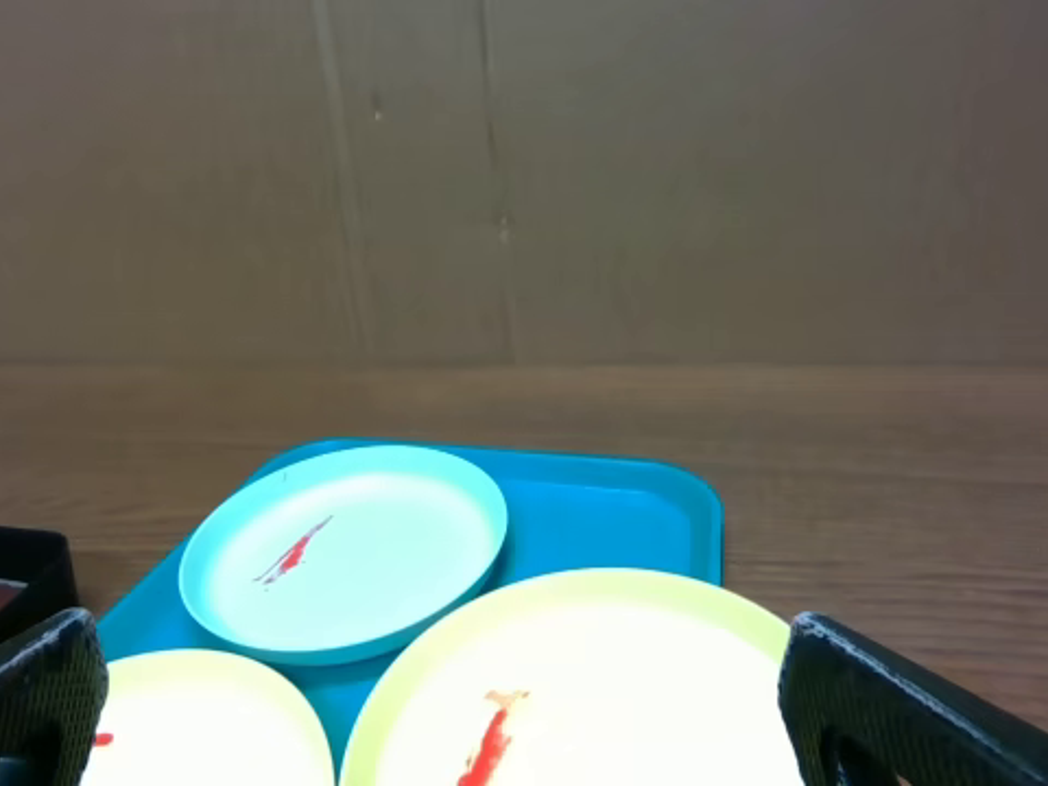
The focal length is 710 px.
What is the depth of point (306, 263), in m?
0.671
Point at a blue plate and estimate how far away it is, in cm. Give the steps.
Location: (346, 549)
Endpoints: (182, 596), (506, 515)
Span in pixels = sqrt((506 - 182)**2 + (596 - 515)**2) = 334 px
Physical span ~ 18.2 cm
Depth = focal length * physical span / span in pixels = 710 * 18.2 / 334 = 38.7 cm
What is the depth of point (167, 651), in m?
0.366
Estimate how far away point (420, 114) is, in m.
0.581
